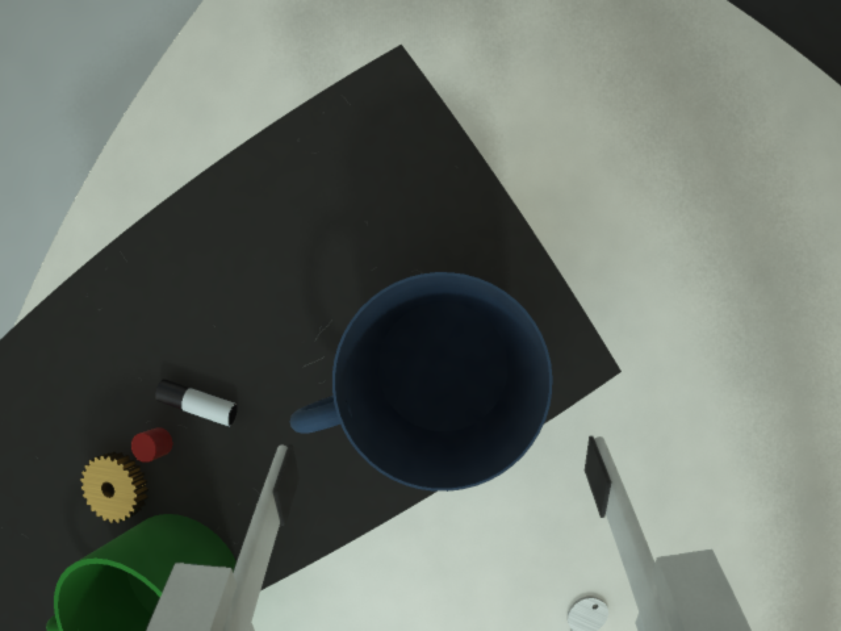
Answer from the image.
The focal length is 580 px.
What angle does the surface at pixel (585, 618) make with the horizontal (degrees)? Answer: 0 degrees
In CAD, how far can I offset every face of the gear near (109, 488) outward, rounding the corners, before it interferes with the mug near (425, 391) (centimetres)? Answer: 13.5 centimeters
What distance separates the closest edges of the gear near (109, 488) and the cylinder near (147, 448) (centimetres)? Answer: 1.5 centimeters
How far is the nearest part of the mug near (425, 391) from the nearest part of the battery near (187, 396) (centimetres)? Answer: 6.1 centimeters
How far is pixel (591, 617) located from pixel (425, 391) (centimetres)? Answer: 17.9 centimeters
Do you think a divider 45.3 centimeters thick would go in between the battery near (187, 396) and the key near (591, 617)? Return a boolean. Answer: false
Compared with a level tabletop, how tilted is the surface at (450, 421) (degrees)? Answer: 0 degrees
